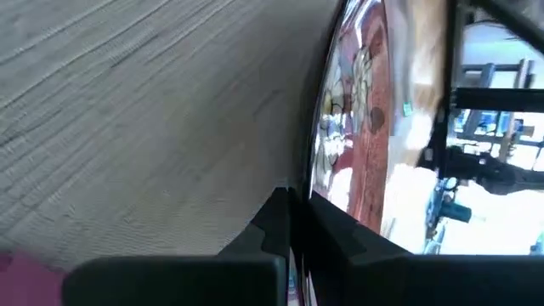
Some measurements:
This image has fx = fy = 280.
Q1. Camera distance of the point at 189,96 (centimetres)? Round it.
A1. 11

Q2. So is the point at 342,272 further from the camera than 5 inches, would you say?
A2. no

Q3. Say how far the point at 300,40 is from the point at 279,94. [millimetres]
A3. 37

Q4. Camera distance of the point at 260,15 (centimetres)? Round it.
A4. 14

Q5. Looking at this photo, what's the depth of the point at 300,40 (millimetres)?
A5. 163

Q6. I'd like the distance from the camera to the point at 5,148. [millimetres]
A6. 74

